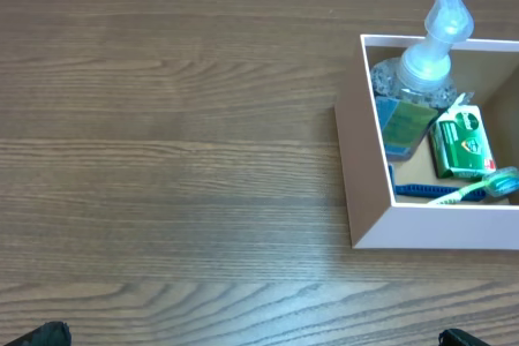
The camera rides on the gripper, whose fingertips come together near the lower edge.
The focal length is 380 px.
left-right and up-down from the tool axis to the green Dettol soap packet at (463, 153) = Right by 22 centimeters, down by 5 centimeters
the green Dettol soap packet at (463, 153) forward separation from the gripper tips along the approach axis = 31 centimeters
